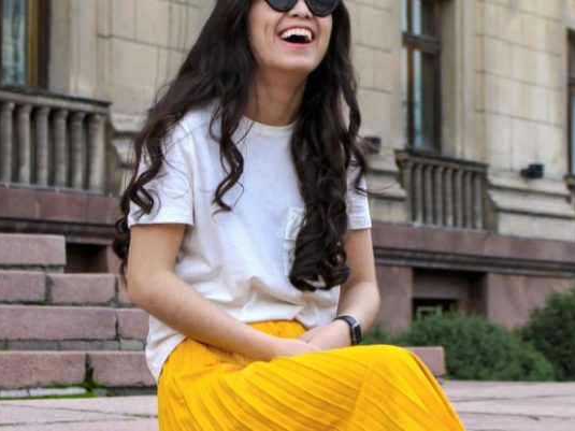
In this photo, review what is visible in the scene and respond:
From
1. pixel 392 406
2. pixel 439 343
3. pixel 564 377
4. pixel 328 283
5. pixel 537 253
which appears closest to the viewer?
pixel 392 406

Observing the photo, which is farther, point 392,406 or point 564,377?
point 564,377

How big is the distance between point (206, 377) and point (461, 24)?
52.4 feet

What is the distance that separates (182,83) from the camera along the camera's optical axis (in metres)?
4.11

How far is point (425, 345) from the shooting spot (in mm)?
14215

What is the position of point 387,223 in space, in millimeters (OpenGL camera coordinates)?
(1012, -76, -17593)

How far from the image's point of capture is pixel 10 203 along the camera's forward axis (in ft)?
42.1

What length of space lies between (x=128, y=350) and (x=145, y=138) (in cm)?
587

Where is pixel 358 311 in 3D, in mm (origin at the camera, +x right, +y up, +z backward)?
(174, -235, -4267)

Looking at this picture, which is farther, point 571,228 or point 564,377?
point 571,228

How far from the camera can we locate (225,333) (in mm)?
3898

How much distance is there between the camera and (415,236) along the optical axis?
706 inches

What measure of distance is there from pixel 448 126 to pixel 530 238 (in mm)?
1706

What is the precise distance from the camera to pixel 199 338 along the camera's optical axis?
13.0ft

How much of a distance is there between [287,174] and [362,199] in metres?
0.25

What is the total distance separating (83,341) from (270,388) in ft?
20.1

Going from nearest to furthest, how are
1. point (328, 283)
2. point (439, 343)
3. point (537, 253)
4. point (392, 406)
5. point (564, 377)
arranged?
point (392, 406), point (328, 283), point (439, 343), point (564, 377), point (537, 253)

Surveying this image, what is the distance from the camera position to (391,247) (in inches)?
689

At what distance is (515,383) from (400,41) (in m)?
7.03

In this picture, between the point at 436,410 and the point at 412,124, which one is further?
the point at 412,124

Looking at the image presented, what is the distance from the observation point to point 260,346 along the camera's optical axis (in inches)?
153

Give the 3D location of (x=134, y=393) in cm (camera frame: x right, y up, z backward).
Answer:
(-82, -95, -931)

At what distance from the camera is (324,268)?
13.5 feet
